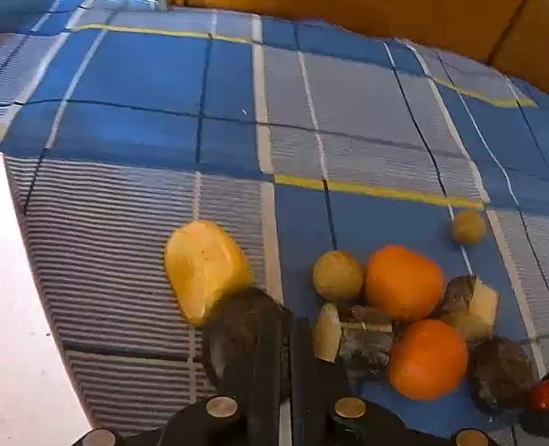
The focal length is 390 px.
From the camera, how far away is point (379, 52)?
0.359 m

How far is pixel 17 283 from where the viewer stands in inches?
6.10

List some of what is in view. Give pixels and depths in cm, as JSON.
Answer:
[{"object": "yellow fruit", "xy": [204, 269], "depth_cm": 16.6}]

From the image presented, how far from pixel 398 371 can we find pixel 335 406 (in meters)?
0.098

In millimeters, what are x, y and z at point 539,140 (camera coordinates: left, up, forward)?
(-293, 92, 355)

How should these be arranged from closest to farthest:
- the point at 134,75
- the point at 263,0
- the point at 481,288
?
1. the point at 481,288
2. the point at 134,75
3. the point at 263,0

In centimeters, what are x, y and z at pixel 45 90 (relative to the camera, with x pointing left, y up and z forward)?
(16.3, 9.4, 23.3)

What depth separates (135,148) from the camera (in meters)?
0.221

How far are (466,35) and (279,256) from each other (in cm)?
40.4

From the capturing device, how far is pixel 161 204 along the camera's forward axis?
20.5 cm

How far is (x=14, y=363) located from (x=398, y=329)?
7.01 inches

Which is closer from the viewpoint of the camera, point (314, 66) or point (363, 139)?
point (363, 139)

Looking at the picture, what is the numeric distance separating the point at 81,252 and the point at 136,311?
4.2 centimetres

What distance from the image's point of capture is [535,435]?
0.160 meters

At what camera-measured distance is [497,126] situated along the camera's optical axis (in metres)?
0.347

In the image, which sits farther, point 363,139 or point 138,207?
point 363,139

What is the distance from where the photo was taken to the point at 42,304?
0.426ft

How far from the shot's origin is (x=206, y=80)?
27.4 cm
